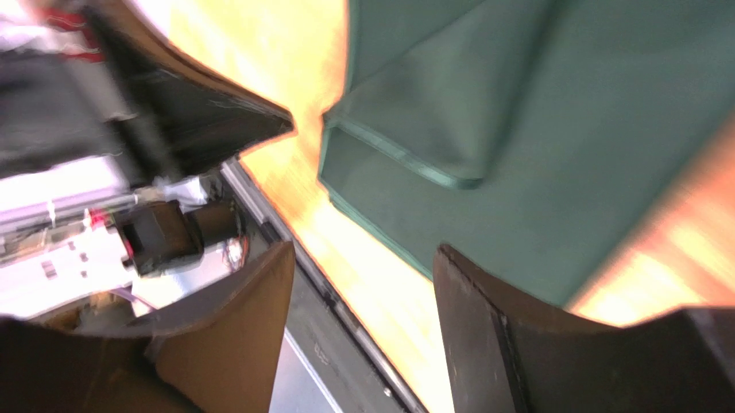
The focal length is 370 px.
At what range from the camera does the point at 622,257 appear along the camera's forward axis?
8.20 inches

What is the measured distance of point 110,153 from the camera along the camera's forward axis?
185 millimetres

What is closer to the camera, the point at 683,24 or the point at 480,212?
the point at 683,24

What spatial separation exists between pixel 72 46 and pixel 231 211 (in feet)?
1.207

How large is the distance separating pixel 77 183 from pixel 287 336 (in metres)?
0.451

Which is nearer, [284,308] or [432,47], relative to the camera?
[284,308]

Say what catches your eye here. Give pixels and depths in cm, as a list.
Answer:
- napkin [552,129]: 21.4 cm

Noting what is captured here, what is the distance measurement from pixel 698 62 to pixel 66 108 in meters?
0.293

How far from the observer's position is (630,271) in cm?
20.7

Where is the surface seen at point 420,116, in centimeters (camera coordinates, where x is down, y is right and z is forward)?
(-6.6, 4.3, 27.5)

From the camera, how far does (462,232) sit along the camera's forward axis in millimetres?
279

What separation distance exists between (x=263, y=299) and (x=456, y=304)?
0.178ft

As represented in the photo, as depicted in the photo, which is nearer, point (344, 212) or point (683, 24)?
point (683, 24)

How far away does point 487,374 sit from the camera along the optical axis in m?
0.079

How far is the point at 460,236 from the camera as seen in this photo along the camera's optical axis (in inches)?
11.07

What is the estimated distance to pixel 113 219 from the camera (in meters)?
0.416

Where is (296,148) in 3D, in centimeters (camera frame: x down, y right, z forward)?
(-6.1, -7.0, 39.4)

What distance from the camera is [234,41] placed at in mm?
417
